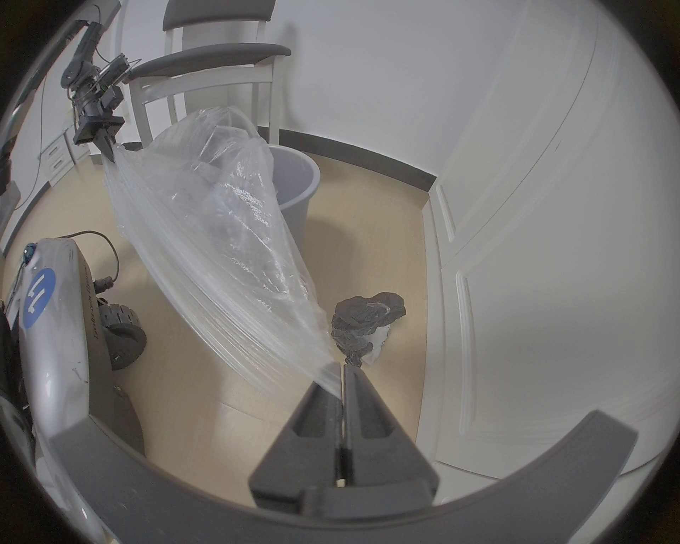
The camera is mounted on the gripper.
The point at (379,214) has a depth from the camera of 64 centimetres.
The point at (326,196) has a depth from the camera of 64 centimetres.
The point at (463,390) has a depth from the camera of 22 centimetres.
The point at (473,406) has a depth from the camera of 19 centimetres.
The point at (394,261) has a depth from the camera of 53 centimetres.
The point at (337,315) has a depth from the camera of 28 centimetres.
